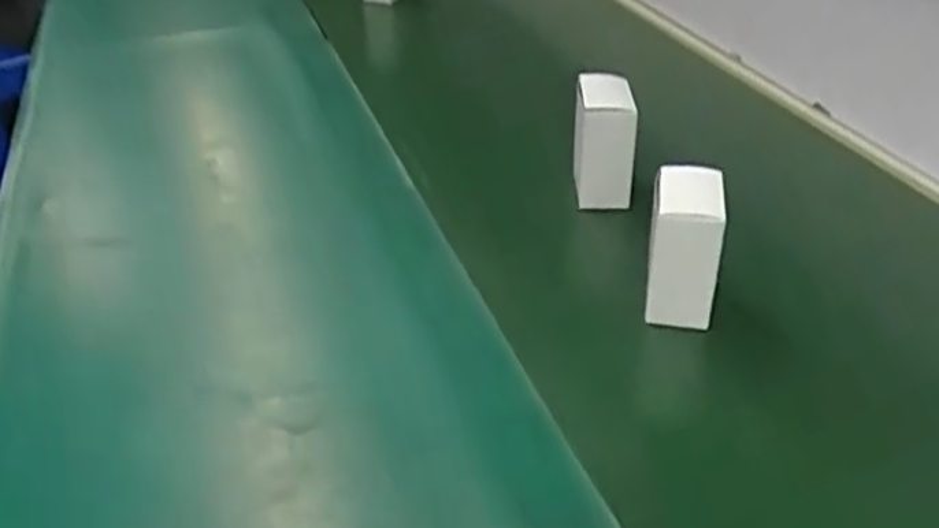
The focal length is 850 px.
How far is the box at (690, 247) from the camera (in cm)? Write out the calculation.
Edge pixels: (693, 165), (679, 328)
Physical size ≈ 11.0 cm
Apparent size = √((693 - 679)² + (328 - 165)²) = 164 px
Depth = focal length · physical size / apparent size = 850 · 11.0 / 164 = 57.0 cm
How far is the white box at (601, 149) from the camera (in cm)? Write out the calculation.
Edge pixels: (608, 73), (601, 210)
Physical size ≈ 11.3 cm
Apparent size = √((608 - 601)² + (210 - 73)²) = 137 px
Depth = focal length · physical size / apparent size = 850 · 11.3 / 137 = 70.1 cm
